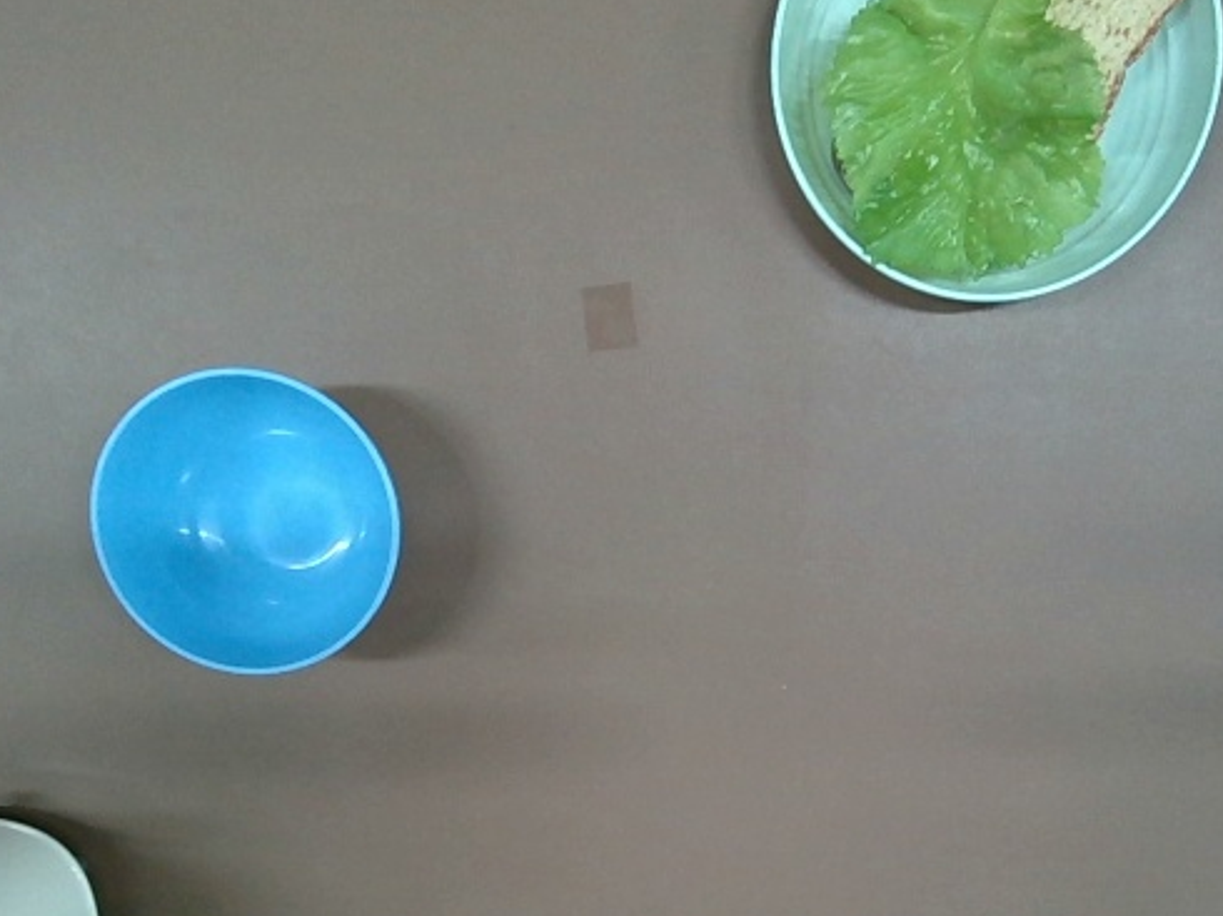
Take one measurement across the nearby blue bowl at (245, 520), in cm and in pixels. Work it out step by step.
Physical size ~ 13.3 cm
Edges: (245, 370), (245, 672)
Size in pixels = 672 - 370 = 302 px
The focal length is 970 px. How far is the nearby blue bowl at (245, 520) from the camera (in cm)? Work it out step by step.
Depth = focal length * physical size / size in pixels = 970 * 13.3 / 302 = 42.7 cm
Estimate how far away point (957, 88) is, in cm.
41.1
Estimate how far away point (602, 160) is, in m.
0.445
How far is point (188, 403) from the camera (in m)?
0.422
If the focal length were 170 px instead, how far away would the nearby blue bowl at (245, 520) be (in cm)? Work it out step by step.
Depth = focal length * physical size / size in pixels = 170 * 13.3 / 302 = 7.5 cm
